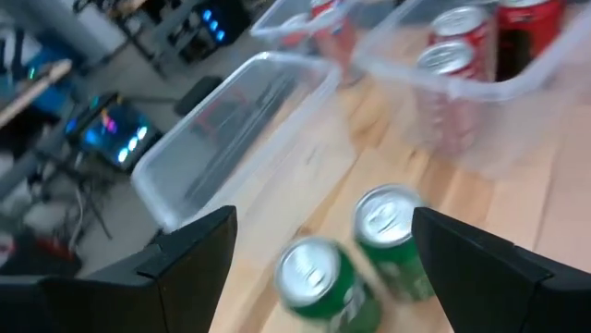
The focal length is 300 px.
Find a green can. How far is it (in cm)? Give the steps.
Location: (325, 292)
Edge pixels: (297, 313), (356, 272)
Size in the image = √((356 − 297)² + (313 − 272)²) = 72 px
Physical size ≈ 5.5 cm
Distance from the camera = focal length × physical size ÷ size in the image = 300 × 5.5 ÷ 72 = 22.9 cm
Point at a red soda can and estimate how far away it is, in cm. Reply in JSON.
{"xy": [463, 23], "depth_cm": 32.9}
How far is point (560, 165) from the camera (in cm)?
31.4
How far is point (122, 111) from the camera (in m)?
2.517
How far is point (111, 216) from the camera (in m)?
2.310
